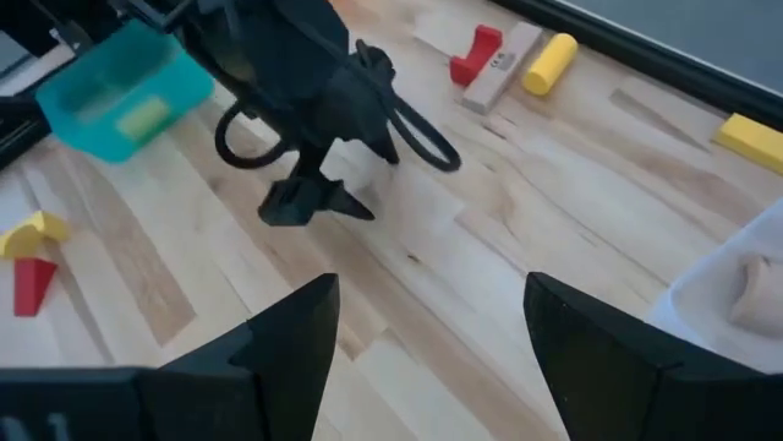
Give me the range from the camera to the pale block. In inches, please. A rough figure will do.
around 12 in
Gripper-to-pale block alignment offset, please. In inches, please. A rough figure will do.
10 in to the right, 4 in down
